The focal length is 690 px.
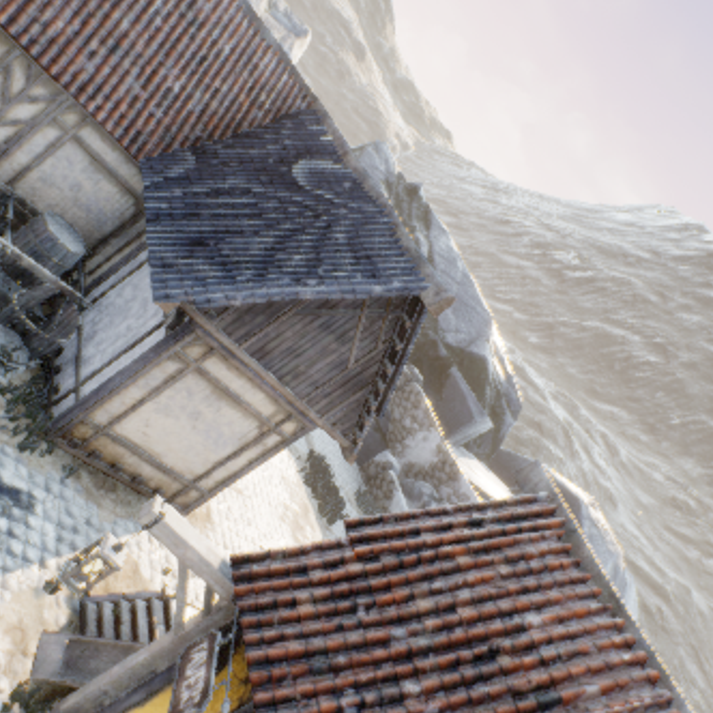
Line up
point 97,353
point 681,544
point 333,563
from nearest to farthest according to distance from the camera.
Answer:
point 333,563, point 97,353, point 681,544

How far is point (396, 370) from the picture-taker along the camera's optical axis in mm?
10976

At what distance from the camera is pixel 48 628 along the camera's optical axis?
27.2ft

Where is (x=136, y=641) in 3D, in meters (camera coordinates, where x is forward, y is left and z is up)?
(8.78, 2.79, -3.63)

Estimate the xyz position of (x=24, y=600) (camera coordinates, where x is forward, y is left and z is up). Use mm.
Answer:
(8247, 3950, -2916)

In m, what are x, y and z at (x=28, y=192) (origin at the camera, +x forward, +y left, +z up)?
(12.08, 5.70, 2.86)

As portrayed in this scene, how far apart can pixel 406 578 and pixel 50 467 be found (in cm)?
590

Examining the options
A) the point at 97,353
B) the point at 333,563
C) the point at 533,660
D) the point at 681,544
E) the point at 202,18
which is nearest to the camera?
the point at 533,660

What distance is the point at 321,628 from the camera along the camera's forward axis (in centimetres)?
641

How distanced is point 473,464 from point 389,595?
21.5 meters

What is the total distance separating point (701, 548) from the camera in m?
64.5

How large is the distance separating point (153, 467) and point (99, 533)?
1.52 m

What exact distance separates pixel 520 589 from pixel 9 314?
28.7 ft

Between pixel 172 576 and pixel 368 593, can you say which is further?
pixel 172 576

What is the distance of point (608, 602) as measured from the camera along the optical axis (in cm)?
705

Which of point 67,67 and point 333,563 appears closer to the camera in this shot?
point 333,563

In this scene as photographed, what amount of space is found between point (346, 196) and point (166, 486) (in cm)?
584

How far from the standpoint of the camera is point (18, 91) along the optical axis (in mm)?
11037

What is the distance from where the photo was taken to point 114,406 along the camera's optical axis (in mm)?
10337

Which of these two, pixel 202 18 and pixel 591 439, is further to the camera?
pixel 591 439

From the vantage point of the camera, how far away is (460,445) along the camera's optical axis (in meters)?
30.1

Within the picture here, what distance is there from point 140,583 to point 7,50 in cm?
836

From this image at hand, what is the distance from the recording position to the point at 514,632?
21.9 feet
